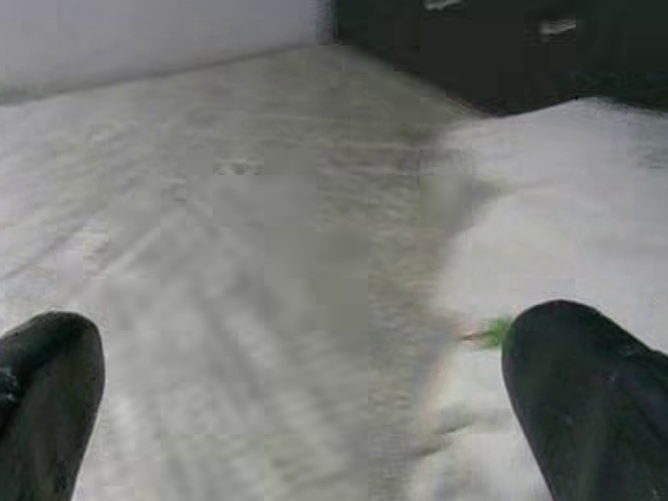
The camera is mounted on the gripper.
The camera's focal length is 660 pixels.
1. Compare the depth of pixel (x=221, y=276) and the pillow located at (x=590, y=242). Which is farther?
pixel (x=221, y=276)
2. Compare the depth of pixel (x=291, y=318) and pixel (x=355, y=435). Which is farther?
pixel (x=291, y=318)
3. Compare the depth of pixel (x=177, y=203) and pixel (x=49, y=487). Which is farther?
pixel (x=177, y=203)
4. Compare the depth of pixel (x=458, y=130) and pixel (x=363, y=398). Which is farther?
pixel (x=458, y=130)
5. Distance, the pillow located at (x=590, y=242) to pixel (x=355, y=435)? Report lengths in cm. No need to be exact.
24 centimeters
